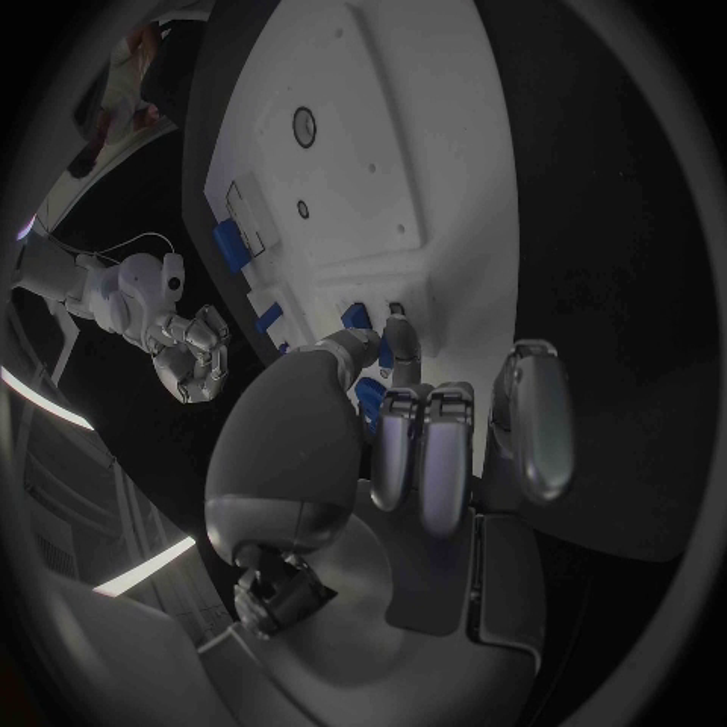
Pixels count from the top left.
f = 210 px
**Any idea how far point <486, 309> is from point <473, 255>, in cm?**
2.9 cm

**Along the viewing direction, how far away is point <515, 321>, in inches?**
4.1 in

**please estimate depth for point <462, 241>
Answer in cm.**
9.5 cm

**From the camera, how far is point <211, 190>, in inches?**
8.5 in

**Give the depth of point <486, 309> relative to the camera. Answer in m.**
0.109 m

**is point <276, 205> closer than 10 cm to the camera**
Nope

